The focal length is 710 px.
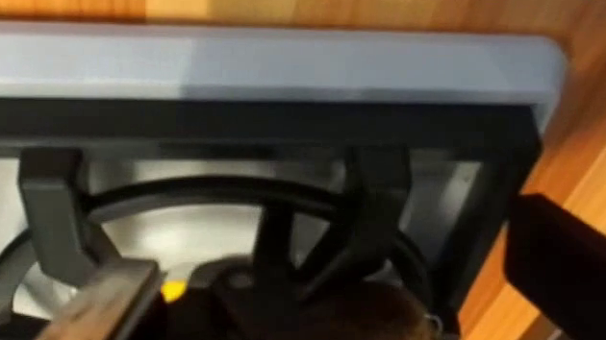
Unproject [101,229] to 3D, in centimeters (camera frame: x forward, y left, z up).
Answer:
(15.6, 4.5, -1.3)

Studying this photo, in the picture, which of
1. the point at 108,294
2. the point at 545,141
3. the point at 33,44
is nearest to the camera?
the point at 108,294

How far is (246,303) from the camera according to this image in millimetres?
112

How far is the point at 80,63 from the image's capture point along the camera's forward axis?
138mm

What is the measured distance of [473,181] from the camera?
0.164m

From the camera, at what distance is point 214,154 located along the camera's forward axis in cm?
14.3

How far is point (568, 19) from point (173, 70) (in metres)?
0.085

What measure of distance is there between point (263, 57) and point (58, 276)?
0.066 m

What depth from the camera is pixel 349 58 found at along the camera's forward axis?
146mm

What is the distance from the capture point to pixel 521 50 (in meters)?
0.152

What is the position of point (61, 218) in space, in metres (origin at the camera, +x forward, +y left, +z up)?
(0.142, 0.049, -0.010)

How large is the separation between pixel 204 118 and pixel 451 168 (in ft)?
0.188

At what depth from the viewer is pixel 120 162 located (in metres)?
0.146

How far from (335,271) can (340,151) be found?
0.098ft

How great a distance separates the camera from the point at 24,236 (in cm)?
16.4

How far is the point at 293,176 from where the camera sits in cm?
16.0

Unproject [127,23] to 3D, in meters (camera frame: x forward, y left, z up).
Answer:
(0.146, 0.037, 0.031)

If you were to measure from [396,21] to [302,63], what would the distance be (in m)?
0.023

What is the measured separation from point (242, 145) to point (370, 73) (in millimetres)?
31

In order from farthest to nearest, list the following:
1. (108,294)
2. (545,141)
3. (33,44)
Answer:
1. (545,141)
2. (33,44)
3. (108,294)

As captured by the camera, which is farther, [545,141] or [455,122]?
[545,141]

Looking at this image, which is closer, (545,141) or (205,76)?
(205,76)

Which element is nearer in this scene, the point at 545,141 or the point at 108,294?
the point at 108,294
